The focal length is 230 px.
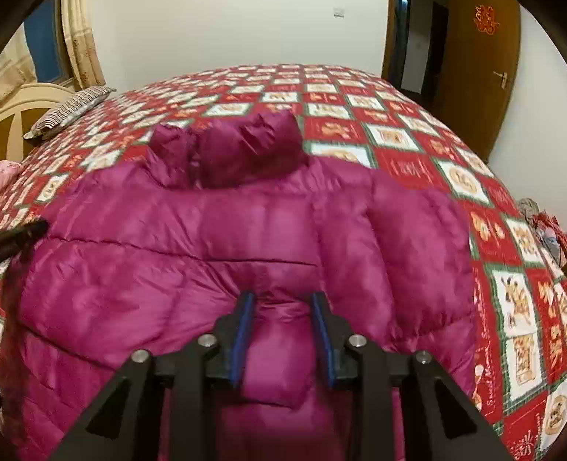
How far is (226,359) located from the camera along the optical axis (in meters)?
0.067

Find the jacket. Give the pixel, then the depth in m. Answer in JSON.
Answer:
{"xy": [250, 226], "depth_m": 0.150}

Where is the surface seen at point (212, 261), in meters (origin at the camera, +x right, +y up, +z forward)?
(-0.046, -0.020, 0.141)

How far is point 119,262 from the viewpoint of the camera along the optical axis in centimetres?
13.4

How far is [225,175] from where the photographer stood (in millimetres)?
195

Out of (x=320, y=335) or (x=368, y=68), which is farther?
(x=368, y=68)

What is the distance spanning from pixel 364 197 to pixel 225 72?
0.943m

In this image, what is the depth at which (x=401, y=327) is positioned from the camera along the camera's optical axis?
103 mm

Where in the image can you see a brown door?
(478, 63)

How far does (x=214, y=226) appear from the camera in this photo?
15.3 centimetres

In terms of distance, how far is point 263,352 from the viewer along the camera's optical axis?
9.6cm

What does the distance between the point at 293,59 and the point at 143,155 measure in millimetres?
1831

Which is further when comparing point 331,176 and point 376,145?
point 376,145

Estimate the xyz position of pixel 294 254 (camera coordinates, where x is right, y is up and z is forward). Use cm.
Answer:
(0.7, -1.4, 13.6)

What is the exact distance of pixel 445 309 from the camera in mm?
95

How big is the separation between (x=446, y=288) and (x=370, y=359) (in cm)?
7.2

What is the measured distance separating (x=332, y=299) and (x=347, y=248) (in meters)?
0.034

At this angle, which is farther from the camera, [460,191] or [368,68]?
[368,68]

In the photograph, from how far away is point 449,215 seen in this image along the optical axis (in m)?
0.119
